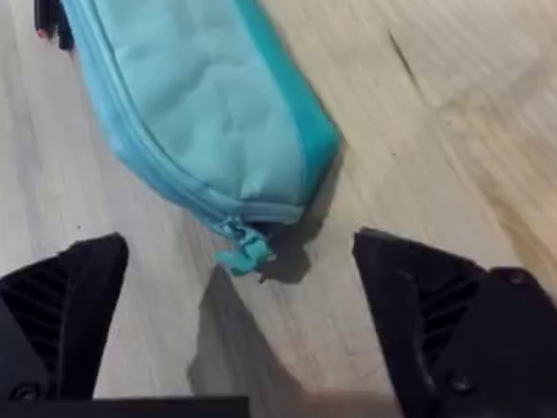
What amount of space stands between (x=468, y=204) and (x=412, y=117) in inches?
1.78

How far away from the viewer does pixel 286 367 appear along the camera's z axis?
0.232m

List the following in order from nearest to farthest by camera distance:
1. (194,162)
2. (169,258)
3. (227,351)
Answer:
(194,162), (227,351), (169,258)

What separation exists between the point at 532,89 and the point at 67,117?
267 millimetres

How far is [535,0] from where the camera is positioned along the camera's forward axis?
0.216 m

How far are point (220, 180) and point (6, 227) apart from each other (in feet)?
0.710

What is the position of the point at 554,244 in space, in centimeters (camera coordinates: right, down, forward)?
(10.2, 1.3, 19.7)

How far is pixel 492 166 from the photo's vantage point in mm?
212

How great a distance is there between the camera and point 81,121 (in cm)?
32.0

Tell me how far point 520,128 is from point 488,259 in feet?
0.176

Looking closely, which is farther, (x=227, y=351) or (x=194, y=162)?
(x=227, y=351)

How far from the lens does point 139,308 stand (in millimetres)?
273

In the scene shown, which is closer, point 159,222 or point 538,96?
point 538,96

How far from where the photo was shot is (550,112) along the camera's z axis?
206 millimetres

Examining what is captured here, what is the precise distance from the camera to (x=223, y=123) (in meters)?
0.199

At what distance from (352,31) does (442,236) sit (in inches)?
4.23

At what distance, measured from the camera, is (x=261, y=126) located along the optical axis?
20.8 cm

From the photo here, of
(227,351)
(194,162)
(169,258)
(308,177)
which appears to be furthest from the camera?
(169,258)

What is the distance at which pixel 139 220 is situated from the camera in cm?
28.5

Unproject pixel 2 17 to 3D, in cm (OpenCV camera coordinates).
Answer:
(-21.7, -15.1, 38.2)

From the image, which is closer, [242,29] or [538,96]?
[538,96]

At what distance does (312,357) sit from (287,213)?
0.066 m

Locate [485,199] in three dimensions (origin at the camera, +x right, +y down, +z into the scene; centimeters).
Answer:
(8.2, -0.4, 21.0)
